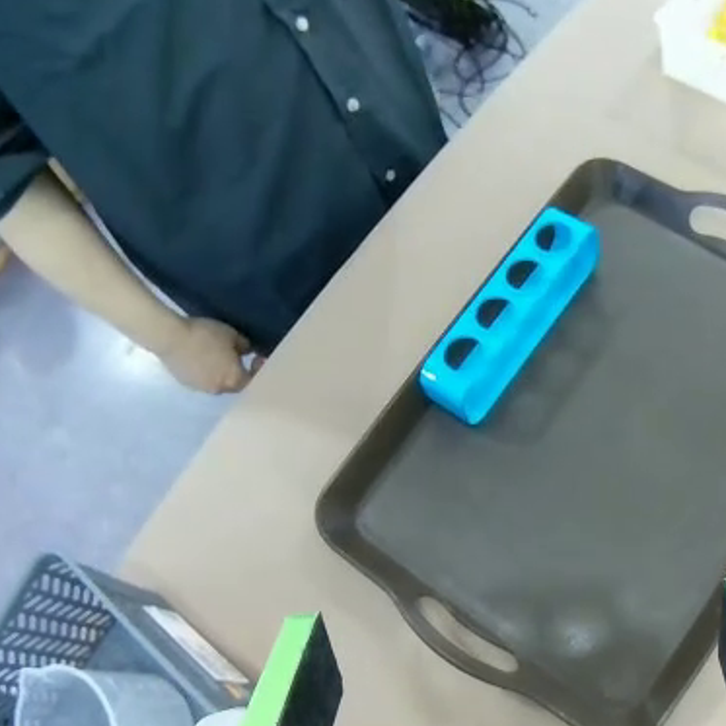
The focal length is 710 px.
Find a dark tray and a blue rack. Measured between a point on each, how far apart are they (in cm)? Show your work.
Dark tray: at (643, 466), depth ≈ 50.3 cm
Blue rack: at (475, 361), depth ≈ 49.1 cm
Offset in the image plane ≈ 14.4 cm
Depth offset = 50.3 − 49.1 = 1.2 cm
Total distance = √(offset in the image plane² + depth offset²) = √(14.4² + 1.2²) = 14.4 cm
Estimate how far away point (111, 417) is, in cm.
170.1
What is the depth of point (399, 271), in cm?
59.5
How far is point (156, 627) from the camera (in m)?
0.44
